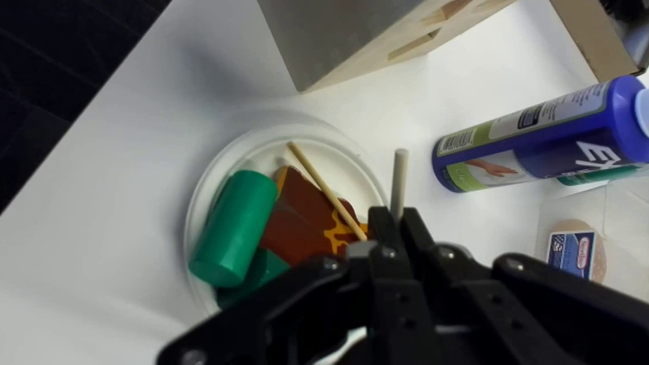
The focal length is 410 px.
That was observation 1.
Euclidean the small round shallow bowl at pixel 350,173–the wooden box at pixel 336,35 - 10.2 cm
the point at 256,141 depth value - 26.7 cm
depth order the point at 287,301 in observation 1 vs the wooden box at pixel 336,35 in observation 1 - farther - The wooden box at pixel 336,35 in observation 1
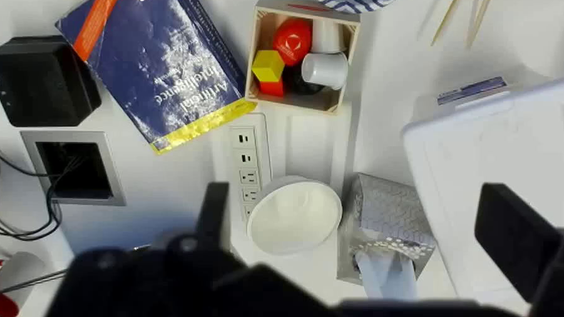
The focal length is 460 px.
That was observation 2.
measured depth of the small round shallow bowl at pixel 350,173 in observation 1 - 30.4 cm
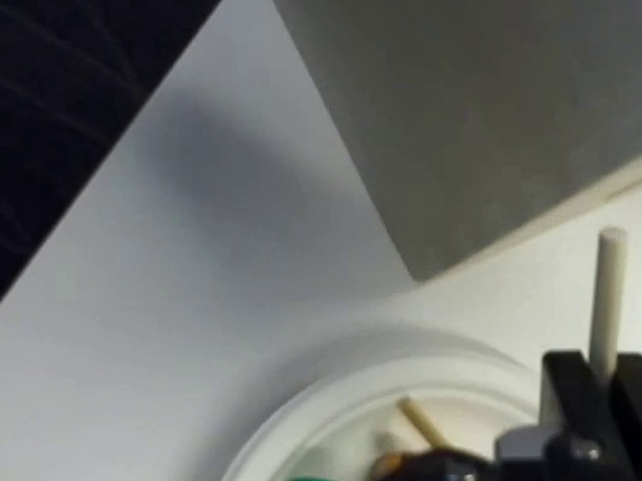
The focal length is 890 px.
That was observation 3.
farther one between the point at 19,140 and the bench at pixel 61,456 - The point at 19,140
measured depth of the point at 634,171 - 21.3 cm
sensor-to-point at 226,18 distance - 29.3 cm
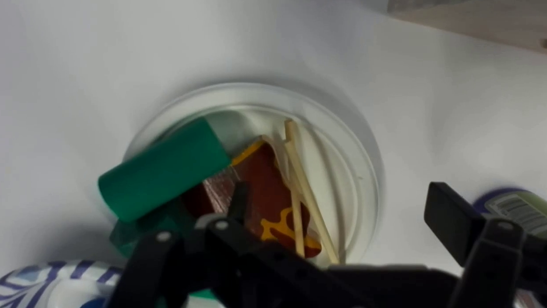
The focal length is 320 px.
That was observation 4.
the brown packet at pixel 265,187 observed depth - 18.7 cm
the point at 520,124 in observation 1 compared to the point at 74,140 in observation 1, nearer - The point at 74,140 in observation 1
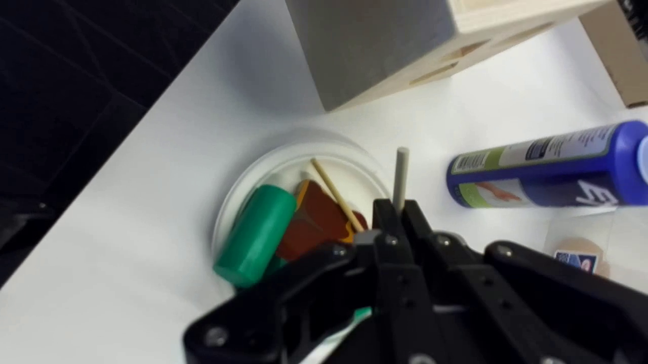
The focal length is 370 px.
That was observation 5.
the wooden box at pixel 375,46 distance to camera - 21.5 cm
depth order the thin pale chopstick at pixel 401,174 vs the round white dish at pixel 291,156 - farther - The round white dish
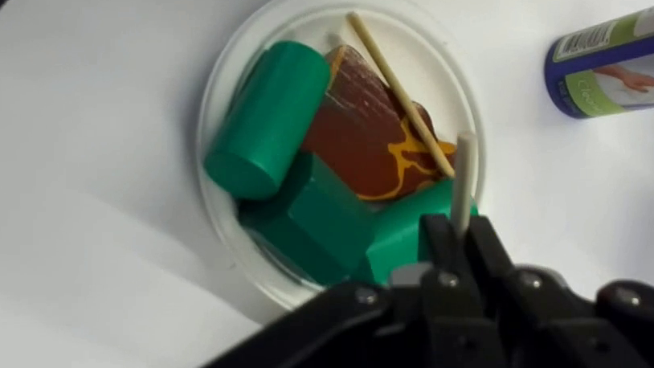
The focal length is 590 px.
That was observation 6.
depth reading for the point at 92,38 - 23.2 cm
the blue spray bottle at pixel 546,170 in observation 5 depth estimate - 24.9 cm
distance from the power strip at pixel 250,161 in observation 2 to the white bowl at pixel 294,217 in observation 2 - 13.2 cm
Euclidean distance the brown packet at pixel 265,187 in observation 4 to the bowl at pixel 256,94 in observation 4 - 5.2 cm
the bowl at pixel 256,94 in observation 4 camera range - 17.8 cm
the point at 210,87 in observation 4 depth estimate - 17.6 cm
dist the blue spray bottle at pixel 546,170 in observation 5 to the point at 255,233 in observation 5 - 19.6 cm
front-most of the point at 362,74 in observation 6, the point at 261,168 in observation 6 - The point at 261,168 in observation 6
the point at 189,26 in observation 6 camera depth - 24.9 cm
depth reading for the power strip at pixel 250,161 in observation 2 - 77.3 cm
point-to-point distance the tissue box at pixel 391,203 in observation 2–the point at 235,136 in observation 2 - 27.0 cm
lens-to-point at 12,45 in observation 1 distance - 86.6 cm
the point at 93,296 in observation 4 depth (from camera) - 21.4 cm
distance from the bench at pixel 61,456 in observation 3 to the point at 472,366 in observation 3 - 12.5 cm
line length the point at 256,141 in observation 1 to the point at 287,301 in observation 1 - 17.8 cm
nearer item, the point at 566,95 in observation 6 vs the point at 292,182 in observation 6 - The point at 292,182 in observation 6
